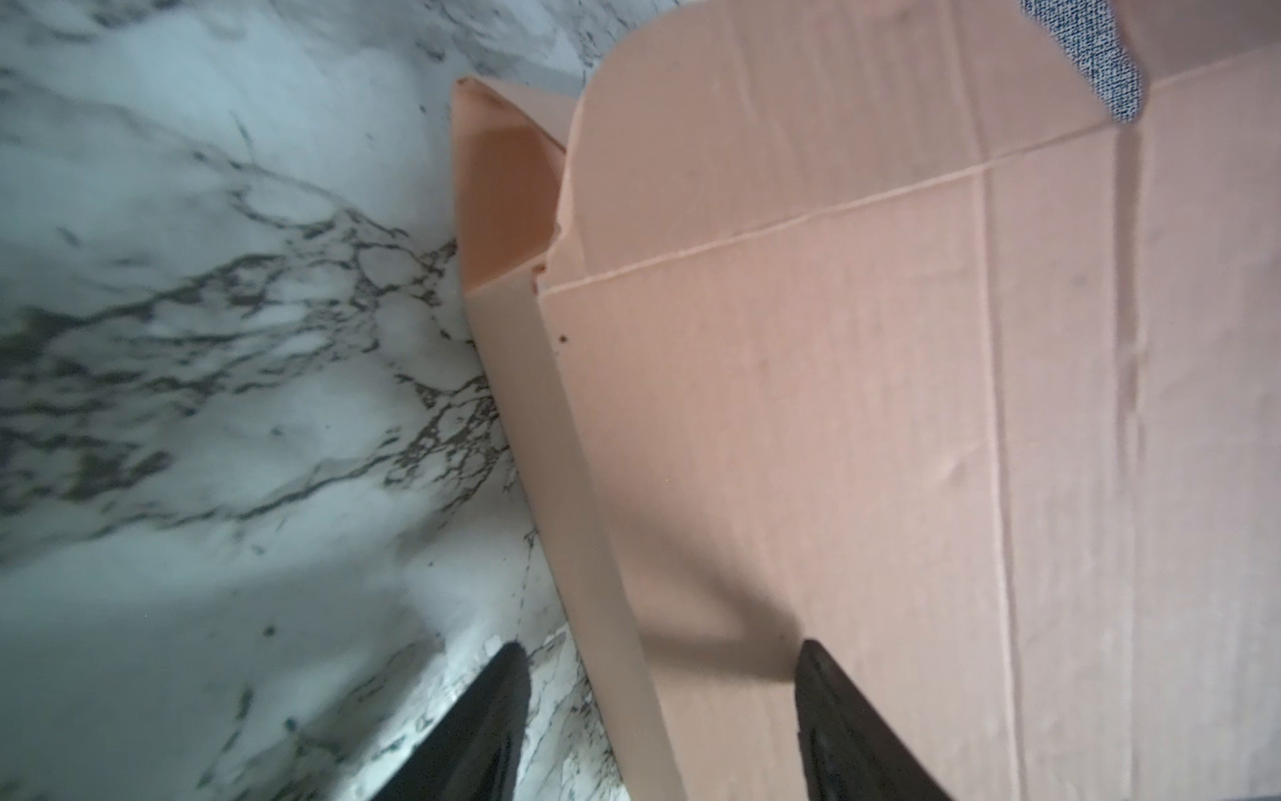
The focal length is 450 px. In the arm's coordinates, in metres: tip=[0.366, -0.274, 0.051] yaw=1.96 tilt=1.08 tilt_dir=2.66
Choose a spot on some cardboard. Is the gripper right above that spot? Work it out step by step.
Cardboard: at (874, 315)
Going straight down, the gripper lands at: (655, 661)
Offset right in the picture ≈ 0.001 m
Offset up in the picture ≈ 0.062 m
Picture right, in the arm's axes = (cos(yaw), sin(yaw)) = (cos(1.96), sin(1.96)) = (-0.379, 0.925)
Picture up, in the arm's axes = (-sin(yaw), cos(yaw)) = (-0.925, -0.379)
Move = offset right × picture right + offset up × picture up = 0.001 × (-0.379, 0.925) + 0.062 × (-0.925, -0.379) = (-0.058, -0.023) m
New position = tip + move = (0.366, -0.274) + (-0.058, -0.023) = (0.308, -0.297) m
Distance to move = √((-0.058)² + (-0.023)²) = 0.062 m
Lined up (within 0.02 m)? 0.062 ≥ 0.02, so no
